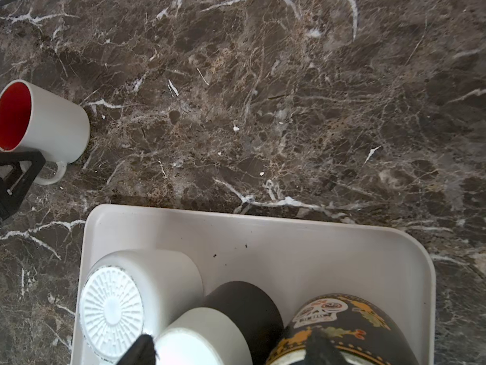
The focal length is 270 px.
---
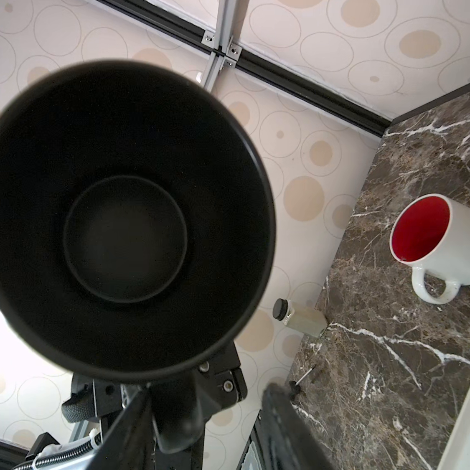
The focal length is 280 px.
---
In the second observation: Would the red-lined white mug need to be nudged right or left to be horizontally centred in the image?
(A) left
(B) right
A

